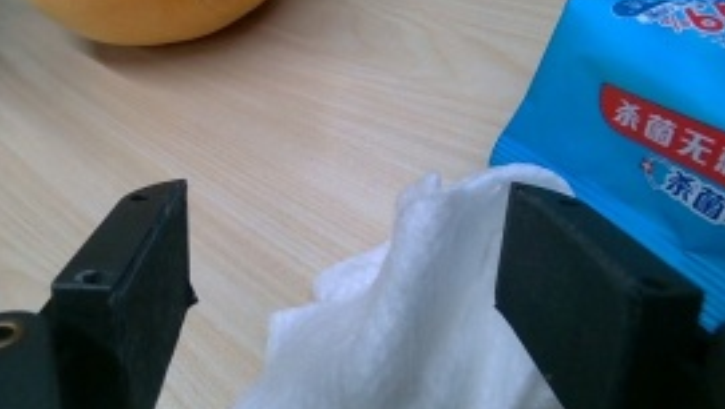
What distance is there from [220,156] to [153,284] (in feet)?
0.48

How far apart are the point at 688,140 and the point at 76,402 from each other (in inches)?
4.76

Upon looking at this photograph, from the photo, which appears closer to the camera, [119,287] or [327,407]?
[119,287]

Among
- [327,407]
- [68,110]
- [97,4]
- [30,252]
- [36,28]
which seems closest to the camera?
[327,407]

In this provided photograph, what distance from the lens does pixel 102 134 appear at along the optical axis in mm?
241

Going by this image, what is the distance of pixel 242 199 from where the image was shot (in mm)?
204

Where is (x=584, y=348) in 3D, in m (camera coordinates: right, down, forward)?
(0.028, 0.018, 0.080)

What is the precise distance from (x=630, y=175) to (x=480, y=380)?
5.7 centimetres

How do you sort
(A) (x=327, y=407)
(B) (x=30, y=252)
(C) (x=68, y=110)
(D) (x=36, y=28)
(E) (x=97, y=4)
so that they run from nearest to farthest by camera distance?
(A) (x=327, y=407) < (B) (x=30, y=252) < (E) (x=97, y=4) < (C) (x=68, y=110) < (D) (x=36, y=28)

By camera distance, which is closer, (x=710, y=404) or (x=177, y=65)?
(x=710, y=404)

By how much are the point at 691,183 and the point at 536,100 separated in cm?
4.1

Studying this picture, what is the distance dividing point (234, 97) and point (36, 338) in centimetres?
19.0

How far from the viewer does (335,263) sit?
0.18 metres

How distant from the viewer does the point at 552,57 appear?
147mm

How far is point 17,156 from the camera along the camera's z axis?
24.1cm

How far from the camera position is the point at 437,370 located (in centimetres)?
13.3

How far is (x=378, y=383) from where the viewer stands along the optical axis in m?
0.12

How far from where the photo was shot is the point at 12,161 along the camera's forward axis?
9.45 inches

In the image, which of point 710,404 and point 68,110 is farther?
point 68,110

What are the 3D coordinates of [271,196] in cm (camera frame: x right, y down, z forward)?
(-3.2, -0.3, 20.3)

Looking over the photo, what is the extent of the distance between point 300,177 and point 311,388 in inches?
3.64

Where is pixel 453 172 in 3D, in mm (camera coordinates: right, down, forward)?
(29, -11, 196)

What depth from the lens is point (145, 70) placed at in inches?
10.43
